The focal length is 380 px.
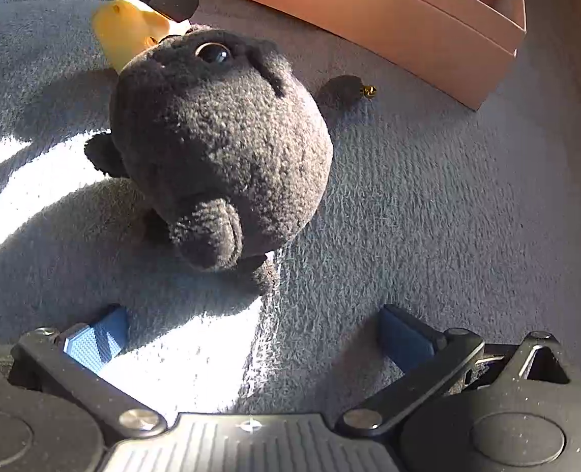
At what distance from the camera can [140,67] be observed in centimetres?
9.3

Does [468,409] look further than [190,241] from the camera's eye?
No

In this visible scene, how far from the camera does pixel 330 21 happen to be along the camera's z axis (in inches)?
8.31

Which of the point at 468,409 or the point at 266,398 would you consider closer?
the point at 468,409

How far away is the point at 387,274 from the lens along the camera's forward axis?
6.11 inches

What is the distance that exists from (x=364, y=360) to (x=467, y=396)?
0.080 meters

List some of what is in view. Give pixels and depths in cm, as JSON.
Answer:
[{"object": "grey plush", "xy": [222, 149], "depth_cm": 9.4}]

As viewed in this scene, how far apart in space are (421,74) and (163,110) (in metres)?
0.179

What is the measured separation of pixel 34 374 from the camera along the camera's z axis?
0.223ft

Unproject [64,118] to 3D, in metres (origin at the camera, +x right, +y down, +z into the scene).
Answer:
(-0.111, -0.058, 0.157)

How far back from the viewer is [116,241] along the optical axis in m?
0.140

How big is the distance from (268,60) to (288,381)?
10.8cm

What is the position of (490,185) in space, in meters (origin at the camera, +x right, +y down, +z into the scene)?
(0.109, -0.026, 0.185)

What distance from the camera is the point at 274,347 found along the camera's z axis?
0.136 m

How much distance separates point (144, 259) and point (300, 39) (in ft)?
0.527

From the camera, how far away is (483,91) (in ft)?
0.645

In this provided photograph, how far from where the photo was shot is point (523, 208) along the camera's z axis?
0.184 meters

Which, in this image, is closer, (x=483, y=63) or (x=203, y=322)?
(x=203, y=322)
